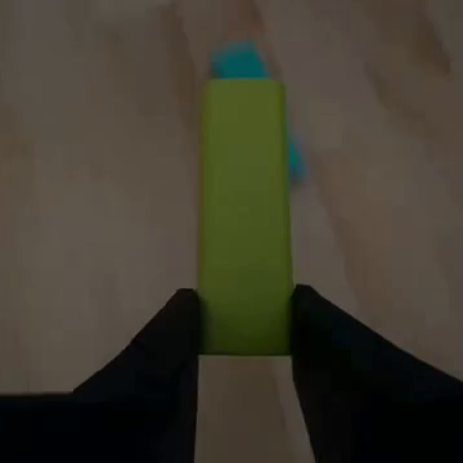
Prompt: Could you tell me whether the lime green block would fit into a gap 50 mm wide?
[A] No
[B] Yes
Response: B

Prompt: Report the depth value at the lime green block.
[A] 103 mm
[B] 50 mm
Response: A

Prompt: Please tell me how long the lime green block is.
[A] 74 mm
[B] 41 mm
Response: A

